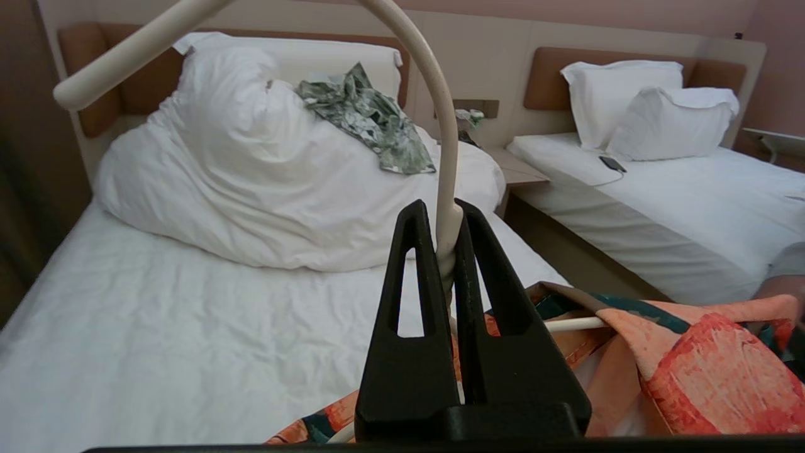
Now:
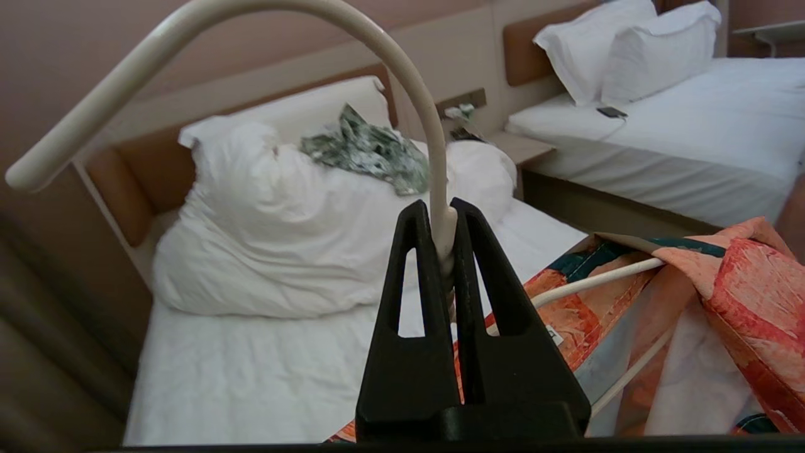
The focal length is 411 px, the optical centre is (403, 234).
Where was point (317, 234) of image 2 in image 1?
[284, 181]
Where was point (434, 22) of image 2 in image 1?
[473, 19]
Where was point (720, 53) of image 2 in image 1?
[727, 143]
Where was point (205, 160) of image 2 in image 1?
[193, 70]
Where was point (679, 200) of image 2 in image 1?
[649, 267]
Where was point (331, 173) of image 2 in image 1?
[320, 124]
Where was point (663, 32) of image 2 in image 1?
[683, 104]
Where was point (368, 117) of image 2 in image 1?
[376, 83]
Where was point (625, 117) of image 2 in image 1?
[624, 172]
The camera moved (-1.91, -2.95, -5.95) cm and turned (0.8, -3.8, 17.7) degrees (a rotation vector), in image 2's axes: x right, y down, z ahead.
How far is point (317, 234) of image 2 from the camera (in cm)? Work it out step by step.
Match in image 1: (284, 181)
Lens distortion: small
Corrected for the turn = (284, 181) rotated by (-0.8, 3.8, -17.7) degrees = (303, 221)
Disparity in x = 303 − 317 = -14 px
Pixels from centre = 303 − 403 = -100 px
Depth = (focal length × move right − pixels from centre × move ahead) ÷ disparity = (411 × (-1.91) − (-100) × (-5.95)) ÷ (-14) = (-785.01 − 595) ÷ (-14) = -1380.01 ÷ (-14) = 98.6 cm
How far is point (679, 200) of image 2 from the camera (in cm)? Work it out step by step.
Match in image 1: (649, 267)
Lens distortion: small
Corrected for the turn = (649, 267) rotated by (-0.8, 3.8, -17.7) degrees = (686, 190)
Disparity in y = 190 − 200 = -10 px
Pixels from centre = 190 − 234 = -44 px
Depth = (focal length × move down − pixels from centre × move ahead) ÷ disparity = (411 × (-2.95) − (-44) × (-5.95)) ÷ (-10) = (-1212.45 − 261.8) ÷ (-10) = -1474.25 ÷ (-10) = 147.4 cm
